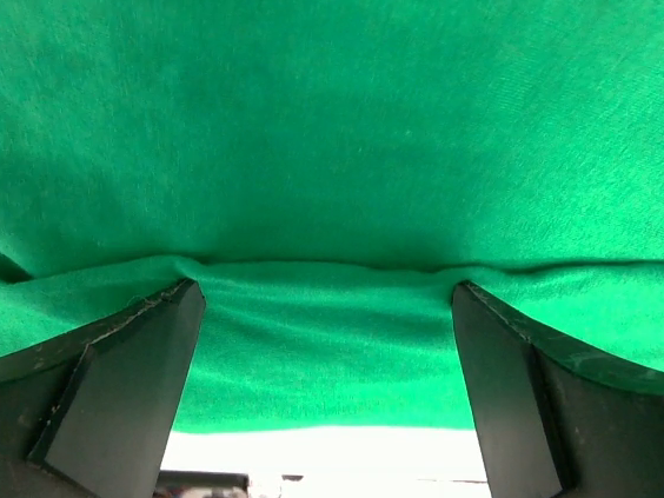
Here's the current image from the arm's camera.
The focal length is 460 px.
Euclidean distance, fingertips → the green cloth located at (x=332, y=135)? Give it in inches.
Approx. 2.1 inches.
